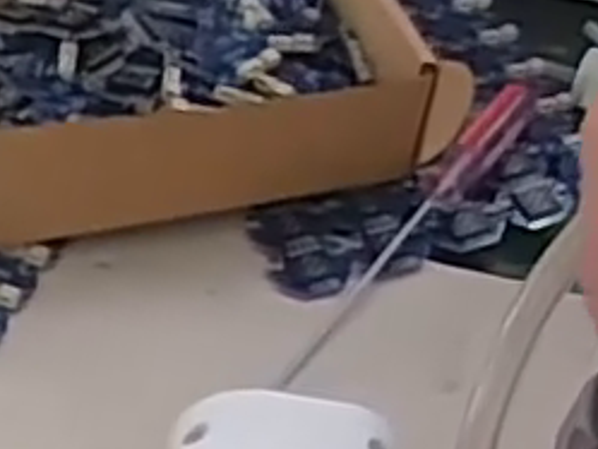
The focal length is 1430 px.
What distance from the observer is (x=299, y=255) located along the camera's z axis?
51.0 centimetres

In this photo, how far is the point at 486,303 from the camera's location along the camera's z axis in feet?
1.649

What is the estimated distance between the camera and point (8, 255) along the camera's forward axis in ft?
1.583

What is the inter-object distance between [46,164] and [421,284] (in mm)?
137

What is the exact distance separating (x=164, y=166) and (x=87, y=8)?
0.084m

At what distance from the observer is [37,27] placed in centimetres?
53.3

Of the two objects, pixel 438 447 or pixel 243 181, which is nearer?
pixel 438 447

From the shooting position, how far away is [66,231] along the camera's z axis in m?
0.488

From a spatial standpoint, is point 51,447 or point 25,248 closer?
point 51,447

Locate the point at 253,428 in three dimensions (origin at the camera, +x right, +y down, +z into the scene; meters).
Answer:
(-0.012, 0.055, 0.389)

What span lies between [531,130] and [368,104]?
94 mm

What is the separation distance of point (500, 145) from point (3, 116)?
0.602 feet

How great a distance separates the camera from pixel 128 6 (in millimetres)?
539

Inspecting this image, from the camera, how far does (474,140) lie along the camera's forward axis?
53.4 cm

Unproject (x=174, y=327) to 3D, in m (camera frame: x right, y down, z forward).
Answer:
(-0.041, 0.034, 0.480)

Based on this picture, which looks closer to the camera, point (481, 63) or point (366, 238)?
point (366, 238)

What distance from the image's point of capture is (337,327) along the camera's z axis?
49.1 centimetres

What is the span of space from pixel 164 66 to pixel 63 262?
0.270ft

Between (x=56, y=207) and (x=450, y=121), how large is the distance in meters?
0.170

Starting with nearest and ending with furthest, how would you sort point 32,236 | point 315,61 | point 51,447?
point 51,447 < point 32,236 < point 315,61

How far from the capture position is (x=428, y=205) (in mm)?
521

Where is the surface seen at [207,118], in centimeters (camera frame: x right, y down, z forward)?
(-3.0, -3.5, 47.9)

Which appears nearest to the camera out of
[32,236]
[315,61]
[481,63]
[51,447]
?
[51,447]
